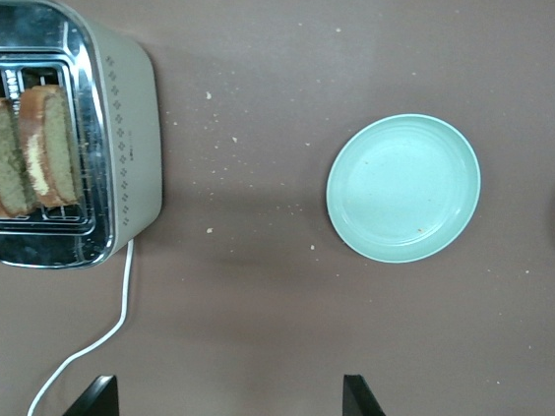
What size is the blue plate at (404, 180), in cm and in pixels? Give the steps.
Actual size ~ 19.7 cm
Edge pixels: (327, 188), (479, 188)
Apparent size = 479 - 327 = 152 px
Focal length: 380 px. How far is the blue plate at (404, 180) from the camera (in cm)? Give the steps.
Depth = focal length * actual size / apparent size = 380 * 19.7 / 152 = 49.2 cm
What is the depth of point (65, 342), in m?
0.633
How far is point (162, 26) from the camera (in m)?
0.478
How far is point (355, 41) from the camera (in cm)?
47.0
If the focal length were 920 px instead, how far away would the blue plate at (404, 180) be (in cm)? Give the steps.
Depth = focal length * actual size / apparent size = 920 * 19.7 / 152 = 119.2 cm
